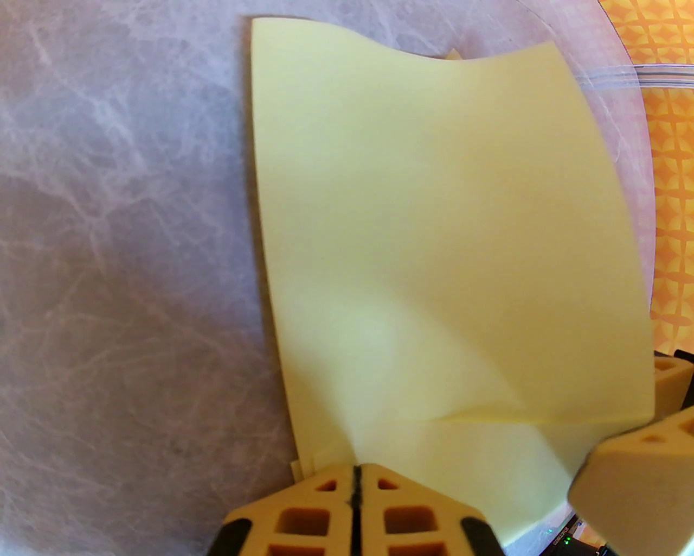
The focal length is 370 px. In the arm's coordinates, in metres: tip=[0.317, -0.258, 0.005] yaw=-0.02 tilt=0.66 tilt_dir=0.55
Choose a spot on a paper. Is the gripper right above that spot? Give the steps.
Paper: pixel (434, 244)
Going straight down, the gripper lands at: (326, 460)
Offset right in the image ≈ 0.026 m
Offset up in the image ≈ 0.059 m
Image right, in the arm's axes = (cos(yaw), sin(yaw)) = (cos(-0.02), sin(-0.02)) = (1.000, -0.020)
Image up, in the arm's axes = (-sin(yaw), cos(yaw)) = (0.020, 1.000)
Move = offset right · image right + offset up · image up = 0.026 · (1.000, -0.020) + 0.059 · (0.020, 1.000) = (0.027, 0.058) m
Target = tip + move = (0.317, -0.258) + (0.027, 0.058) = (0.344, -0.200) m
Distance to move = √(0.027² + 0.058²) = 0.064 m
Lined up (within 0.02 m)? 0.064 ≥ 0.02, so no
